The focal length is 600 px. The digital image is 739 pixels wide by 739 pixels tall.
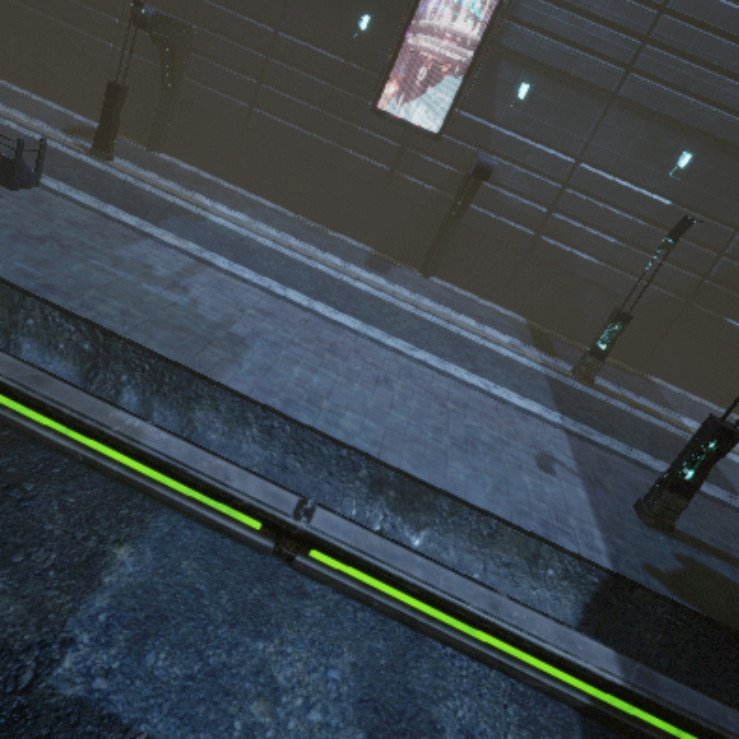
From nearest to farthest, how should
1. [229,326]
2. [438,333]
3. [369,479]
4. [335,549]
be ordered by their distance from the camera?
1. [335,549]
2. [369,479]
3. [229,326]
4. [438,333]

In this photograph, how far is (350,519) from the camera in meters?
9.31

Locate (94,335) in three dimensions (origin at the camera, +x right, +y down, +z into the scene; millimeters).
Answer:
(-4917, -623, 10265)

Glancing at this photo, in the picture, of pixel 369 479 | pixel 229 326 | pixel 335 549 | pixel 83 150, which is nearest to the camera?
pixel 335 549

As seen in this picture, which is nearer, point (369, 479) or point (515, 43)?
point (369, 479)

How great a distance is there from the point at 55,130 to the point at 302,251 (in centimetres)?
1003

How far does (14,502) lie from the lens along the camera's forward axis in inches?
304

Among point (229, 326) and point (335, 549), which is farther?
point (229, 326)

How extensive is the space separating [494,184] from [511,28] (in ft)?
17.0

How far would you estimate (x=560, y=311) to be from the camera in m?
23.9

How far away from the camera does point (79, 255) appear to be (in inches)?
483

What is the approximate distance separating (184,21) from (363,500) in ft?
62.4

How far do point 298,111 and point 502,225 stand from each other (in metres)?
8.87

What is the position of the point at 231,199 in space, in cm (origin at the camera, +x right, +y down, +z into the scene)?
(-519, -637, 2153)

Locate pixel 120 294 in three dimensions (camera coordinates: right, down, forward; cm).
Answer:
(-501, -153, 1155)

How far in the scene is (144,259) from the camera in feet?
44.5

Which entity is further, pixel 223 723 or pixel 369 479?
pixel 369 479

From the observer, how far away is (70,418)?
858 cm

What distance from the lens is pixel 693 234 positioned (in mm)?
22071

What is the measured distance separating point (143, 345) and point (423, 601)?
6.26 metres

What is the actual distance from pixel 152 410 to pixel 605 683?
7.99 m

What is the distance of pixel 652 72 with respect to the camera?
20.3 m

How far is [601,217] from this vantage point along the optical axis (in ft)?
73.0
